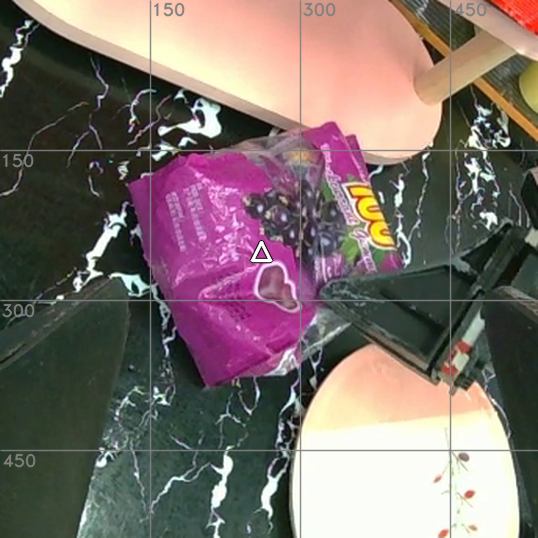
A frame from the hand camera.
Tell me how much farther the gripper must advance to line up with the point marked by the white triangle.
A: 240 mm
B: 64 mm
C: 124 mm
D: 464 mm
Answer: C
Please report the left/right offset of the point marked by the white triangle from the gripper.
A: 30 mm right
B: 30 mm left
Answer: B
